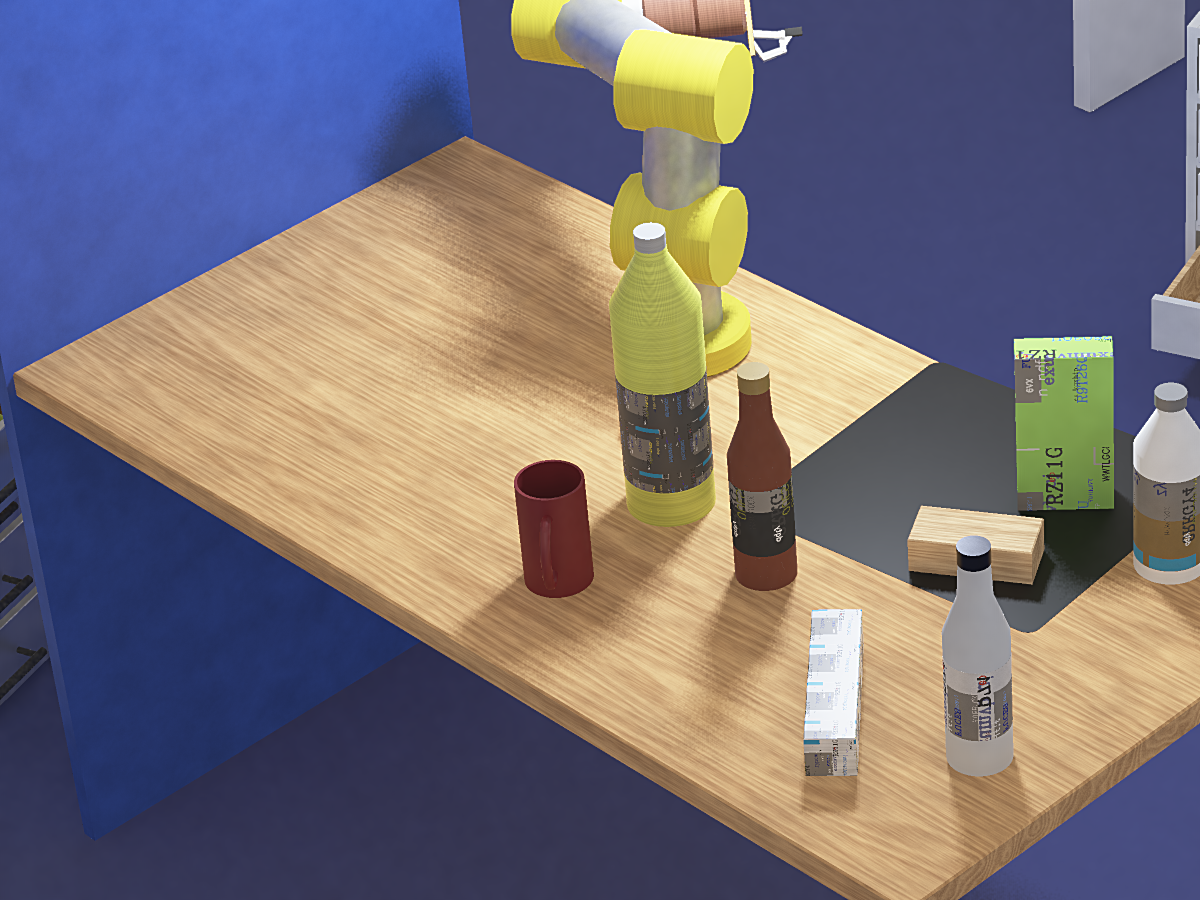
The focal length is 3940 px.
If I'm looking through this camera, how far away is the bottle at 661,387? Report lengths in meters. I'd say 3.8 m.
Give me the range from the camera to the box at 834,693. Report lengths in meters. Maybe 3.5 m.
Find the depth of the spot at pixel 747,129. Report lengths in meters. 5.8 m.
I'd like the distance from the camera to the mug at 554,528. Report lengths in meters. 3.7 m from the camera.
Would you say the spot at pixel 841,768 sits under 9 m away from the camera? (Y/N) Y
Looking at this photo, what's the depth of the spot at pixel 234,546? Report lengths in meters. Approximately 4.5 m.
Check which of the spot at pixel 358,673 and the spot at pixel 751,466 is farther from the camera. The spot at pixel 358,673 lies farther out.
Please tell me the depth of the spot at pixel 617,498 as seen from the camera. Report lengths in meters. Roughly 3.9 m.
